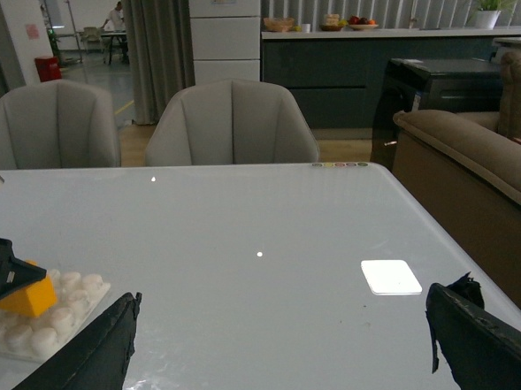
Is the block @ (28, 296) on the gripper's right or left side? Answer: left
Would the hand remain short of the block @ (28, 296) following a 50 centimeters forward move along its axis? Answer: no
